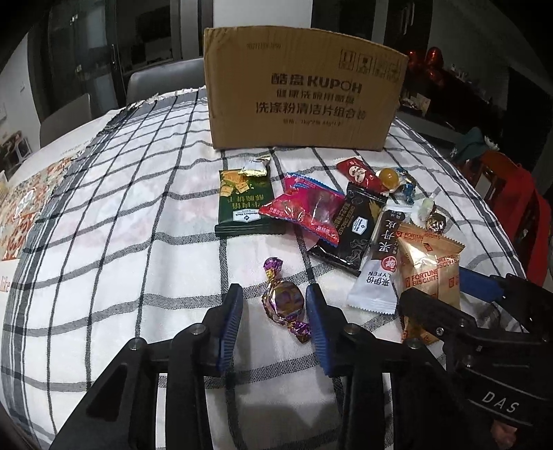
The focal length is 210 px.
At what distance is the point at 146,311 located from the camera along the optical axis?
0.11m

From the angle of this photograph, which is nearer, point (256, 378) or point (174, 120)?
point (256, 378)

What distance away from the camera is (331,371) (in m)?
0.06

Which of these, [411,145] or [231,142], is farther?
[411,145]

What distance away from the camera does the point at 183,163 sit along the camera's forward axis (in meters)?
0.22

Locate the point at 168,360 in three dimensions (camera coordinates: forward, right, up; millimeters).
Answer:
(64, -41, -48)

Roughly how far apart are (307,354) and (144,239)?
15.2 cm

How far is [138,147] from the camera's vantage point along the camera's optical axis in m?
0.26

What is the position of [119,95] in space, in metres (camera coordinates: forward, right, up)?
(0.970, -1.122, 1.016)

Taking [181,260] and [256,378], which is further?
[181,260]

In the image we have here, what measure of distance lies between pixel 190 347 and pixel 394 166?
11.67 inches

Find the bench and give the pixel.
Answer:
(104, 242)

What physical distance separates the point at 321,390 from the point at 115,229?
0.694 feet

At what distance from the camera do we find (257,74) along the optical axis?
16.8 centimetres

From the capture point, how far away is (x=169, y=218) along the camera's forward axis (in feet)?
0.55

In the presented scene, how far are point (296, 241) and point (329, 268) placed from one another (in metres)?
0.03

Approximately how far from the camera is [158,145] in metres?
0.26

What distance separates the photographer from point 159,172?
0.706ft
